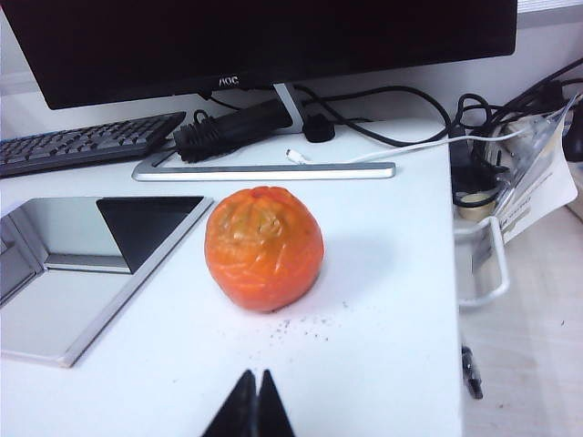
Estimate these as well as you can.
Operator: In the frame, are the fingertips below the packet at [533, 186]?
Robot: yes
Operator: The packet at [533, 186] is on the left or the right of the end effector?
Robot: right
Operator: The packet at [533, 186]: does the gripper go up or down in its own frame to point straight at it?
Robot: down
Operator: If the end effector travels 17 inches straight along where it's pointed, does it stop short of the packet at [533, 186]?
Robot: no
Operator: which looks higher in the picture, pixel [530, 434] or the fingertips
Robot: the fingertips
